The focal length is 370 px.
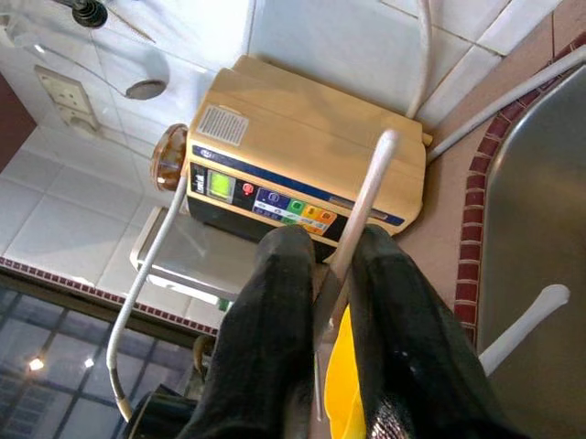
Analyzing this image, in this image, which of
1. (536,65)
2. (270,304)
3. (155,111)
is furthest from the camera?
(155,111)

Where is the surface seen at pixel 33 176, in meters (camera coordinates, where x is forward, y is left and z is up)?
(0.941, 0.661, 0.096)

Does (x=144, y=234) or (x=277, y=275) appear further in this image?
(x=144, y=234)

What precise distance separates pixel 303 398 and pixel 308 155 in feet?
1.12

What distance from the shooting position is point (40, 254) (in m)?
0.90

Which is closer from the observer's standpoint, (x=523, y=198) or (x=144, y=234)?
(x=523, y=198)

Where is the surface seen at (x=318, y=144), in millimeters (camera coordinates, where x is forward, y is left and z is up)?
(399, -30, 75)

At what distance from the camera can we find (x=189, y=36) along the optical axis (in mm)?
473

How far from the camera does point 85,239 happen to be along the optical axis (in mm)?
919

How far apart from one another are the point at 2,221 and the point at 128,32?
0.70 metres

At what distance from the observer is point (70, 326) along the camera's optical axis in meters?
1.00

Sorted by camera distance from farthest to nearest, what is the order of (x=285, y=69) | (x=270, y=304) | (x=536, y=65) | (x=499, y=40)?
(x=285, y=69) > (x=499, y=40) > (x=536, y=65) > (x=270, y=304)

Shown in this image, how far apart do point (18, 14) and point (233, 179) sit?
0.42 meters

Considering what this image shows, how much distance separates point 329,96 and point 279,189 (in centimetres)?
13.1

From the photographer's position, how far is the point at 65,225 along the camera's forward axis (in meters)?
0.92

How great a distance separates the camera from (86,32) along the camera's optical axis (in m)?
0.52

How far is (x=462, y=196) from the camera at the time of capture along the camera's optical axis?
36.2 cm

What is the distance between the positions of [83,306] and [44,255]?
0.16m

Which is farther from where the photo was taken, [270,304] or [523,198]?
[523,198]

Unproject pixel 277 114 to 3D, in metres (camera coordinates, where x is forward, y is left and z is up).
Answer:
(0.405, 0.014, 0.110)

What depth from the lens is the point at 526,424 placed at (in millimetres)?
265

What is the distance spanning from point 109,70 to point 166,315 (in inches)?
22.99

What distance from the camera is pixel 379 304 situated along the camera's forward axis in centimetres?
6.8
